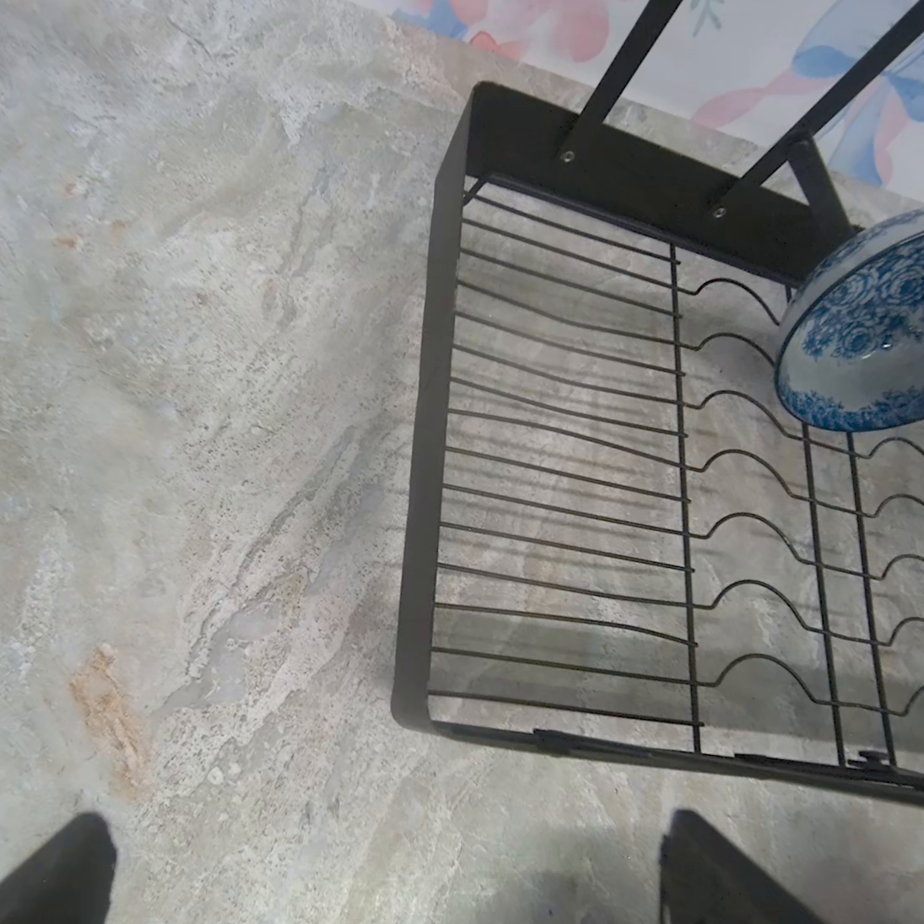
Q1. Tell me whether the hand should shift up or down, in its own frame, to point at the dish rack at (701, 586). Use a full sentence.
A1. In the gripper's own frame, pointing straight at the dish rack at (701, 586) requires the gripper to move down.

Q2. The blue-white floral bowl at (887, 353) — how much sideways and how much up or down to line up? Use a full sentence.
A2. The gripper is lined up with the blue-white floral bowl at (887, 353) once it moves 10.4 inches right and 1.0 inches up.

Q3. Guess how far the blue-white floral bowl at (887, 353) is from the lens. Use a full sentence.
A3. The range from the camera to the blue-white floral bowl at (887, 353) is 11.6 inches.

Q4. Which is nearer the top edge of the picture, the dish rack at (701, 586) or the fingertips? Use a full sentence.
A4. The dish rack at (701, 586) is nearer the top of the picture than the fingertips.

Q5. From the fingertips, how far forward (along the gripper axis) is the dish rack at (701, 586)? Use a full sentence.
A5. The fingertips would come level with the dish rack at (701, 586) after a forward move of 8.1 inches.

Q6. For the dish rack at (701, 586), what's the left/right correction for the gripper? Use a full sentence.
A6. The arm's lateral step to align the jaws with the dish rack at (701, 586) is 7.1 inches right.

